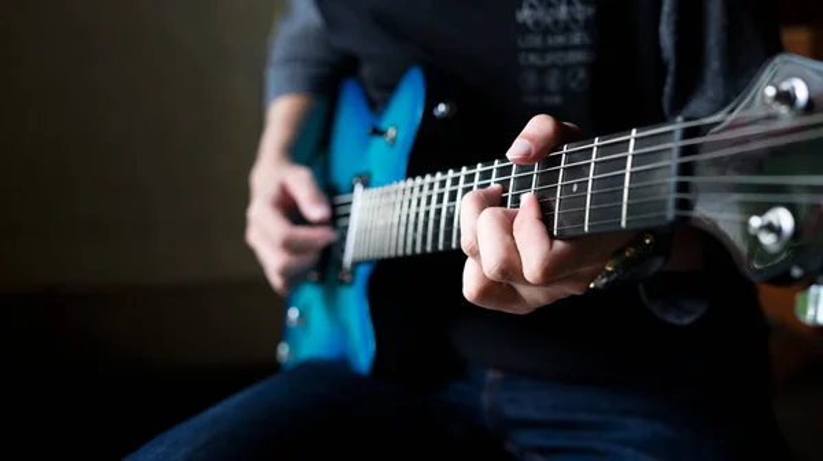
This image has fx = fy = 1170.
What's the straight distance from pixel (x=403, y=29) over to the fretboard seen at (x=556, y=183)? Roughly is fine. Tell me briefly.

Estimated: 30cm.

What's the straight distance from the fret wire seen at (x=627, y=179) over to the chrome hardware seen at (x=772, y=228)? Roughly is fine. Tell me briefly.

Estimated: 8cm.

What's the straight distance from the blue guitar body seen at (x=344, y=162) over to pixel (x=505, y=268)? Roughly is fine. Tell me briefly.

Estimated: 38cm.

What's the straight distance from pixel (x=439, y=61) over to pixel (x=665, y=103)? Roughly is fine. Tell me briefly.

Estimated: 19cm.

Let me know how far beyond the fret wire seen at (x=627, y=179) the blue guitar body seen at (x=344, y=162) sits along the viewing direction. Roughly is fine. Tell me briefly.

The blue guitar body seen at (x=344, y=162) is 41cm farther back.

